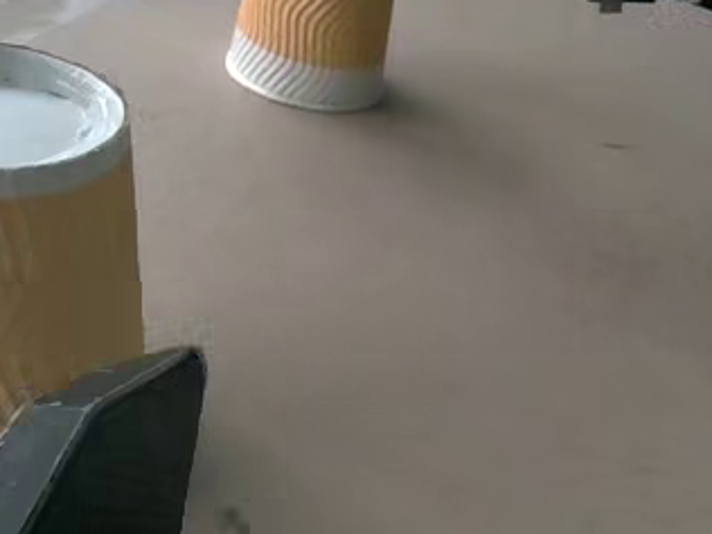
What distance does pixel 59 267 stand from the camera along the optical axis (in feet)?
0.552

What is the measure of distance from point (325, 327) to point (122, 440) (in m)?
0.190

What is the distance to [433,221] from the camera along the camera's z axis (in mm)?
331

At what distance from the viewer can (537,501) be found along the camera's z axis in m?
0.225

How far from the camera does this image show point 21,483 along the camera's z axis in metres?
0.068

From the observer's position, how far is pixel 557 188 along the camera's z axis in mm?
373

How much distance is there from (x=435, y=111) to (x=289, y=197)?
0.374 ft

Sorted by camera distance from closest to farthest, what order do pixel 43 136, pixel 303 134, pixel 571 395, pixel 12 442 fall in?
1. pixel 12 442
2. pixel 43 136
3. pixel 571 395
4. pixel 303 134

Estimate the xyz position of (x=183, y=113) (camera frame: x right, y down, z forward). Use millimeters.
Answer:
(-66, -60, 362)

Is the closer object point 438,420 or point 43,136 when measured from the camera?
point 43,136

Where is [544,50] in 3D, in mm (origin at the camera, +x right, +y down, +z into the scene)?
(108, -123, 507)

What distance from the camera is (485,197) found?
1.159 ft

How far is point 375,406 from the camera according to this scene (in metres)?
0.244

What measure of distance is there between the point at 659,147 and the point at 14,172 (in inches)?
13.67

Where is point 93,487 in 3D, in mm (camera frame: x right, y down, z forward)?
(-21, 18, 73)

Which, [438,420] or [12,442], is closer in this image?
[12,442]

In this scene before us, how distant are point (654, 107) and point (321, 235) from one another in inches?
9.82

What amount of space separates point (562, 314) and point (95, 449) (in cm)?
24.2

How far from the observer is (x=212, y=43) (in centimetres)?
41.8

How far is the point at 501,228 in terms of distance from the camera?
336 millimetres

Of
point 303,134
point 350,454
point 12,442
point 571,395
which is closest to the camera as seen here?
point 12,442

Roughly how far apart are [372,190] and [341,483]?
0.148m

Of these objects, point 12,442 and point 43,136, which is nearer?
point 12,442
